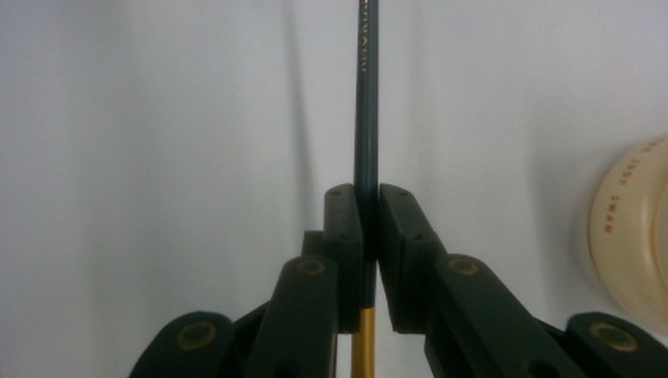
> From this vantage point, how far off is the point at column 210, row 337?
53 mm
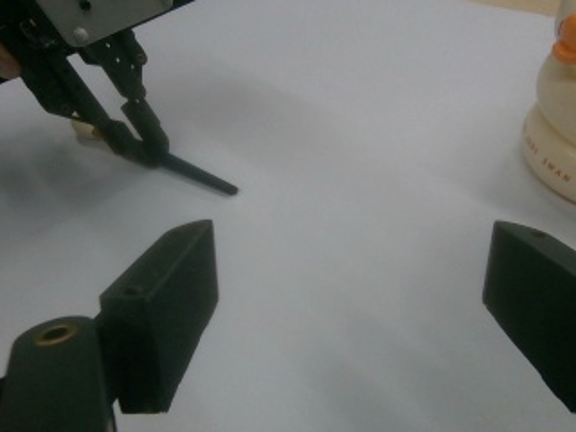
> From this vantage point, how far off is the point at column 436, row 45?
342 mm
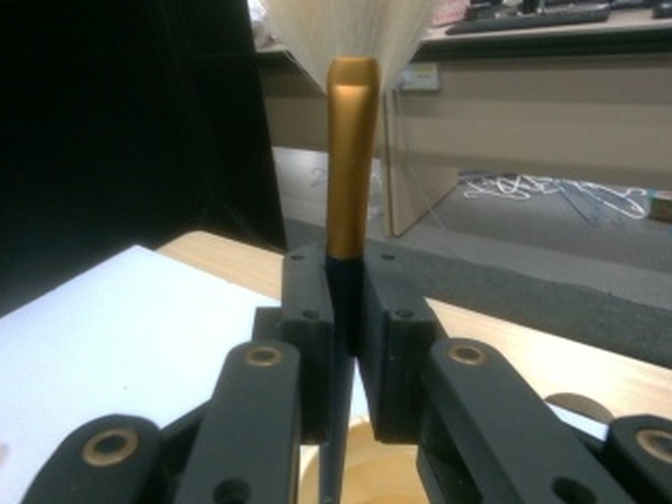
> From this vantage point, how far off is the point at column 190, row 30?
1100 mm
